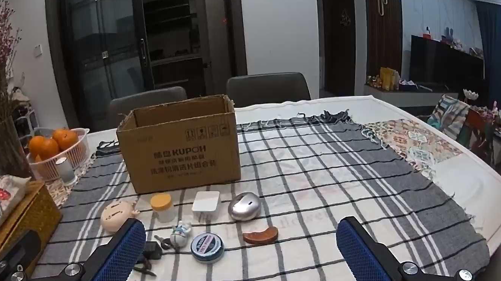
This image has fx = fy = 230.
<question>Suppose a gap were cut just big enough for the open cardboard box near (182,147) to drop through. Could the blue round tin near (206,247) be dropped through it?</question>
<answer>Yes</answer>
<question>To put a marker next to the silver mouse-like shell on the side farthest from the yellow-lidded jar, should it go on the right or left of the silver mouse-like shell in the photo?</question>
<answer>Right</answer>
<question>If someone assumed the silver mouse-like shell was exactly as large as the open cardboard box near (182,147), would they underestimate or overestimate the size of the silver mouse-like shell?</question>
<answer>Overestimate</answer>
<question>Should the operator aim the camera further left or right to push the pink round case near (117,216) out of the frame sooner?</question>
<answer>Right</answer>
